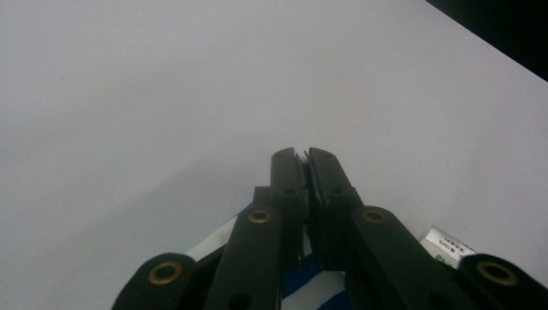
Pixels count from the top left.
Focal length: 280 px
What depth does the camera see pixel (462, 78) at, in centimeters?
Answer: That's 25.3 centimetres.
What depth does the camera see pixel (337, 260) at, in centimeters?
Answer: That's 8.1 centimetres.
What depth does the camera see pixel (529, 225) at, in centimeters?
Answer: That's 18.0 centimetres.
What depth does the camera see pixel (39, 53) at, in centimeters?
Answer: That's 14.6 centimetres.
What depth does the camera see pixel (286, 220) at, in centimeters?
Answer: That's 8.0 centimetres.
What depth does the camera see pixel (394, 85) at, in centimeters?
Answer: That's 21.7 centimetres.
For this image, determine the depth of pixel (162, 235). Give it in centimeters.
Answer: I'd say 11.5 centimetres.
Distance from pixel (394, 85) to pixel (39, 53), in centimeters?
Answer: Around 22.9 centimetres.
